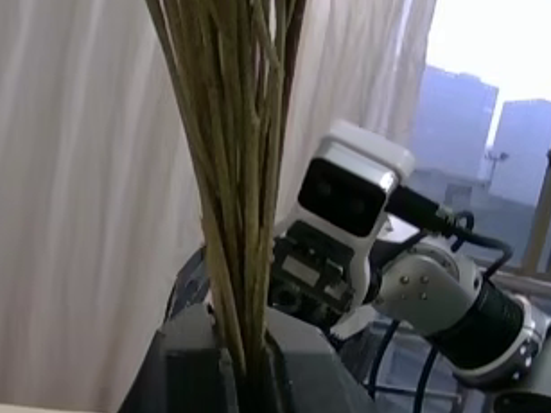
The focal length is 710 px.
distance from the spot at pixel (78, 273) to the spot at pixel (358, 279) in millimetres? No need to be exact. Just the number. -> 1109
Which has the larger depth value, the spot at pixel (209, 228) or the spot at pixel (358, 279)? -> spot at pixel (358, 279)
Find the depth of the spot at pixel (236, 284). (Unit: millimetres) No need to be exact. Just the number. -> 79
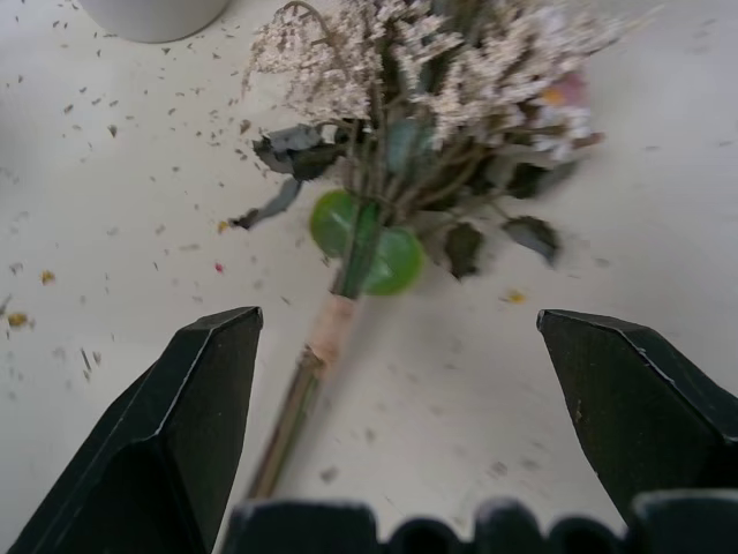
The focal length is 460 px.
distance from the wrapped stem near (330, 328) to the spot at pixel (65, 100) in millimetres? No need to be exact. Just the number. -> 167
Which has the larger depth value, the spot at pixel (603, 469) or the spot at pixel (349, 364)? -> spot at pixel (349, 364)
Find the depth of the wrapped stem near (330, 328). (Unit: millimetres) No need to be exact. Just the number. -> 165
